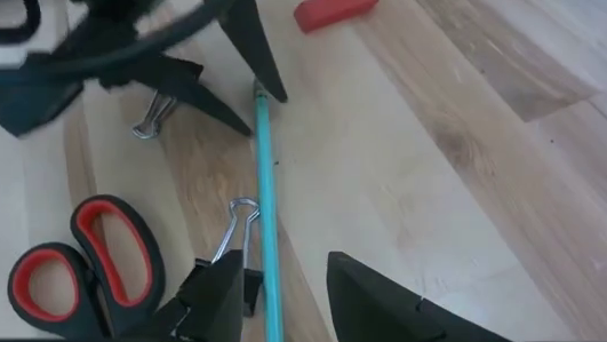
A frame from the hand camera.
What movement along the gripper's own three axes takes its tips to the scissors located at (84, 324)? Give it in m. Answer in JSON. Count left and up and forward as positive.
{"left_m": 0.089, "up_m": -0.059, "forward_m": 0.046}
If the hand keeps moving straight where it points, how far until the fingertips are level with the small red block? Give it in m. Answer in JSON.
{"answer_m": 0.164}
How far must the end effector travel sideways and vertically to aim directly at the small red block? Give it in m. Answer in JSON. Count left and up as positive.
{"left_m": -0.040, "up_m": 0.085}
